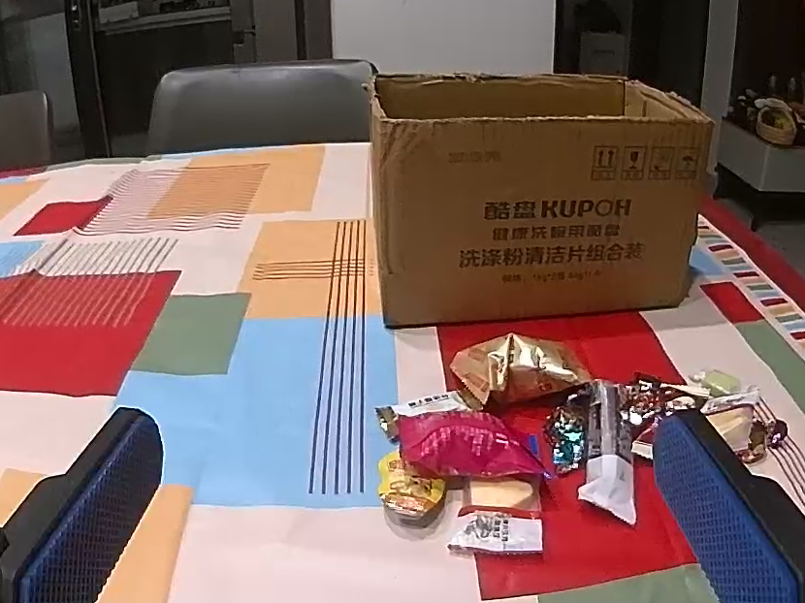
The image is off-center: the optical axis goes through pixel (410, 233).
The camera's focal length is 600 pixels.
What is the camera-relative position of the gold packet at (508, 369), in millimetres, with the axes x right, y down, z forward? (58, 72, 332)
